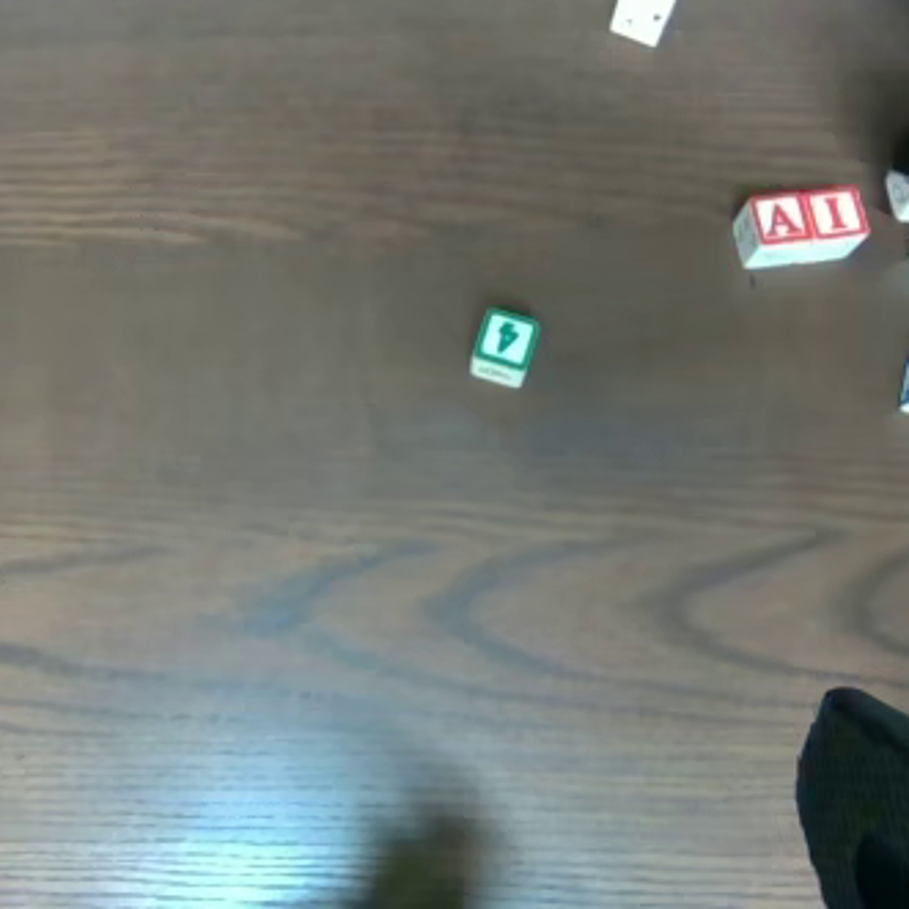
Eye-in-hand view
Operator: Does the width of the red-edged block seen at (800, 226) exceed 2 centimetres? True or false?
Robot: true
